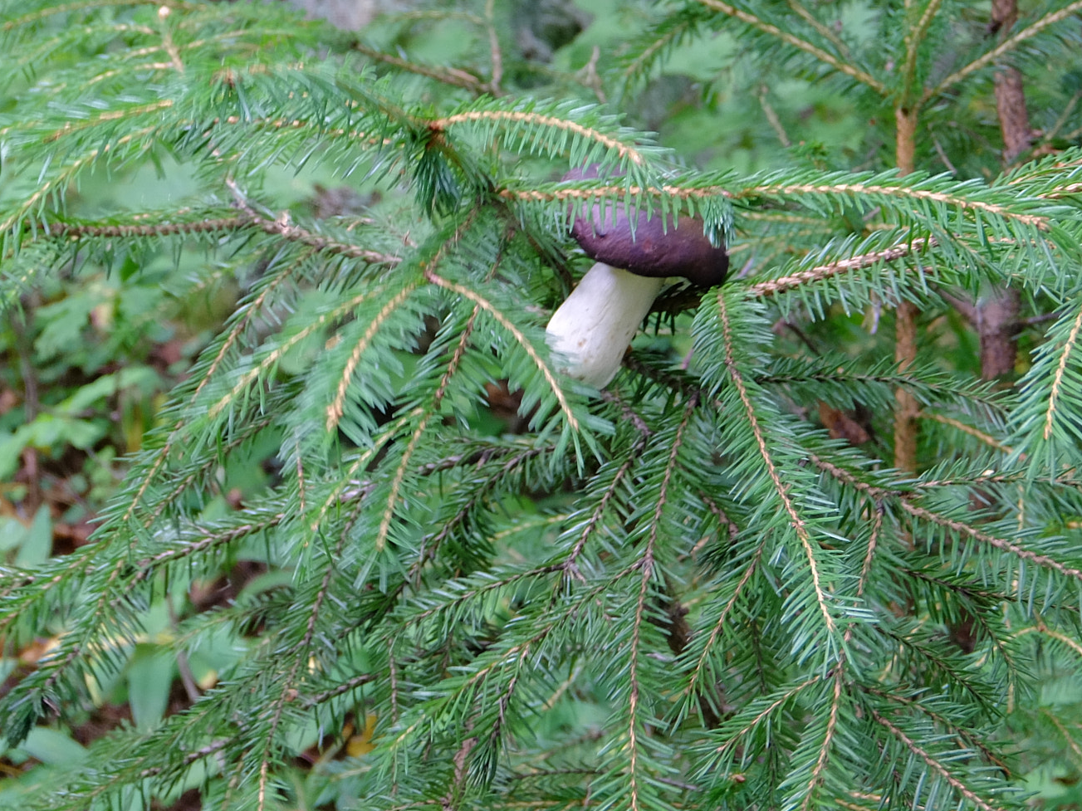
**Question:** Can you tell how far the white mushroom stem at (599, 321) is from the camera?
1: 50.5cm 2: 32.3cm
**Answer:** 1

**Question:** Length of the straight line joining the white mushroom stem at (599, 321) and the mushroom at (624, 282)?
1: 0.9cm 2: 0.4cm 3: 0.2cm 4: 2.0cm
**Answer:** 4

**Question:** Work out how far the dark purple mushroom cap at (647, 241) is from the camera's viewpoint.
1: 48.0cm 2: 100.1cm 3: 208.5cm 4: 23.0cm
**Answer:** 1

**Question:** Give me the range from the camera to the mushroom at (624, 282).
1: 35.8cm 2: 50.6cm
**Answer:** 2

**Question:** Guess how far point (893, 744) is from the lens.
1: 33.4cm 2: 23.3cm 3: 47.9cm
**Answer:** 3

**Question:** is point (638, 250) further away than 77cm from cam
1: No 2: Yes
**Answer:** 1

